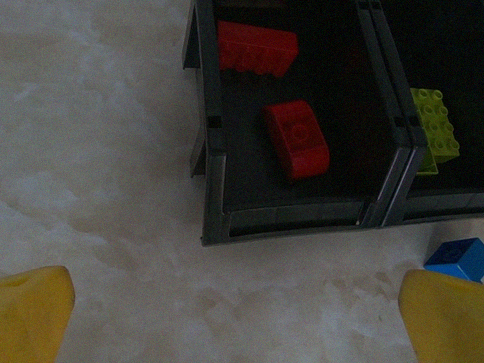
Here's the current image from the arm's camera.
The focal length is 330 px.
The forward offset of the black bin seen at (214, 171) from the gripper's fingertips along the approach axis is 0.081 metres.
